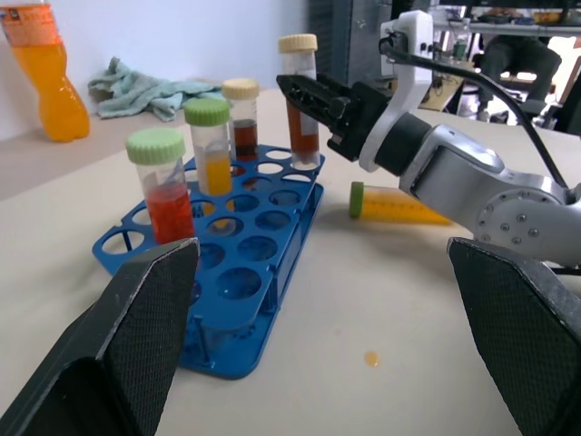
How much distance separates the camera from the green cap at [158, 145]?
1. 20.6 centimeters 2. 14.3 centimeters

1

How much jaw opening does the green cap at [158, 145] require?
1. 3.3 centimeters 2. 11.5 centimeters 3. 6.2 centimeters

1

